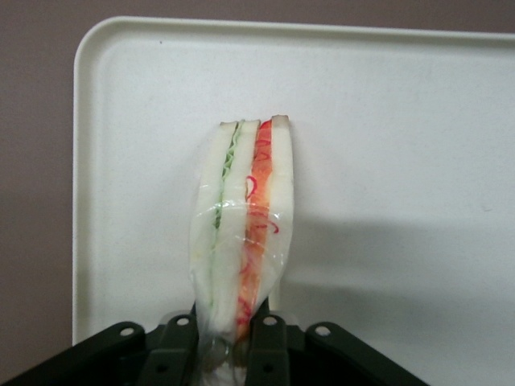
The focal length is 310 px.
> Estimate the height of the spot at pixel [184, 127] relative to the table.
It's 0.0 cm up.
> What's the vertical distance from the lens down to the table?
The camera is at 21.6 cm.
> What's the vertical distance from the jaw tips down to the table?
The drop is 6.0 cm.
